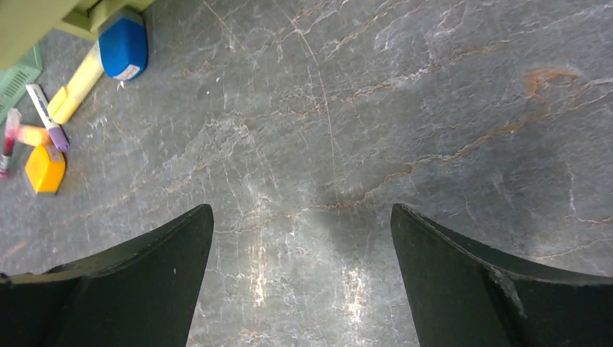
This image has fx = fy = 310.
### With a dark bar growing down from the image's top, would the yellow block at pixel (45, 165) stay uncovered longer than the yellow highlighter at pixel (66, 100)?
Yes

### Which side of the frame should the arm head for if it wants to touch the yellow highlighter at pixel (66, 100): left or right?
Left

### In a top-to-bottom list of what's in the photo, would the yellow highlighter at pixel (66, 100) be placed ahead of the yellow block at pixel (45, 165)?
Yes

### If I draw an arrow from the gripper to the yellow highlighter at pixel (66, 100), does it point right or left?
Left

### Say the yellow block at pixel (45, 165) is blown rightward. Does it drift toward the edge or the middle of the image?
The middle

